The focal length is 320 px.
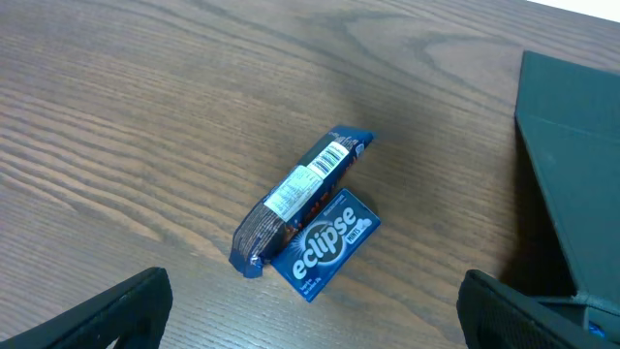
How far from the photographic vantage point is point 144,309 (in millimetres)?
83

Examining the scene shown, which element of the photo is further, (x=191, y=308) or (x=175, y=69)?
(x=175, y=69)

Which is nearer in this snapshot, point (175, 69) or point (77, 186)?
point (77, 186)

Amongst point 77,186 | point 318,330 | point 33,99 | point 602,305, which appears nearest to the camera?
point 602,305

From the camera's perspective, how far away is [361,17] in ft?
1.051

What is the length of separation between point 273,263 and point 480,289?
0.154m

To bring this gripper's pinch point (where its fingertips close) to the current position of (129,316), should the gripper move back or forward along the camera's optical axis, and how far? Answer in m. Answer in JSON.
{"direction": "back", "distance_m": 0.019}

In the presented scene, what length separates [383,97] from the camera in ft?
0.945

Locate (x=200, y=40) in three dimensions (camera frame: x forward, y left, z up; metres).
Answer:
(0.307, 0.110, 0.133)

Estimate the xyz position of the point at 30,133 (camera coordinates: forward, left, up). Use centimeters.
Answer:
(27.0, 24.4, 3.7)

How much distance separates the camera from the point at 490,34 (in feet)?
1.037

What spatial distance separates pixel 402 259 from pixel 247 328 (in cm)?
12.4

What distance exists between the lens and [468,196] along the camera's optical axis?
257mm

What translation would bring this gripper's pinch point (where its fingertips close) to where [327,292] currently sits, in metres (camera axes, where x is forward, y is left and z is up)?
(0.135, -0.012, -0.052)

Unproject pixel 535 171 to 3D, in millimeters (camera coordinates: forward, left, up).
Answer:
(226, -161, 3)

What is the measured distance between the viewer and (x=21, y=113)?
0.276 m

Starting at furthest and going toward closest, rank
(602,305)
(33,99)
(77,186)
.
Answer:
(33,99) > (77,186) > (602,305)

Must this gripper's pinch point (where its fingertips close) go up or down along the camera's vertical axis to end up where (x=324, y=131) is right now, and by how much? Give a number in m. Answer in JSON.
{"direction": "up", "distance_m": 0.072}

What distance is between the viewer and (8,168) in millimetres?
258

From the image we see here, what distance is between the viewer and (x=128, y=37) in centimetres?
30.7

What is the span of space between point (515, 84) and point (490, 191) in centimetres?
11.5

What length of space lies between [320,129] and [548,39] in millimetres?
256

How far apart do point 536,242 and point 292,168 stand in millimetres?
203

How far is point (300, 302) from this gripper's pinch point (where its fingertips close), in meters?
0.145

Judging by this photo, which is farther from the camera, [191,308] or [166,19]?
[166,19]

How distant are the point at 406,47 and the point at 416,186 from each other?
143 millimetres

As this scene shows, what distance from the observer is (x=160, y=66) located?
29.5 centimetres
